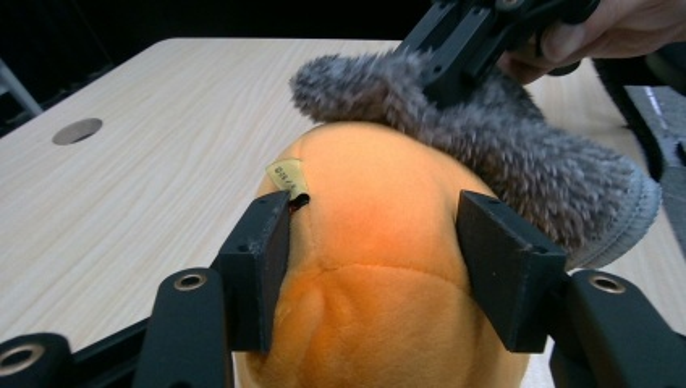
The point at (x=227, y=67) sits 17.5 in from the camera.
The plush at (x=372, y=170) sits 3.7 in from the camera.
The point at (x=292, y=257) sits 3.5 in from the camera.
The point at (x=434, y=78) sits 4.6 in from the camera.
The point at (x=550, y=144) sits 4.6 in from the camera.
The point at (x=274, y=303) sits 3.1 in from the camera.
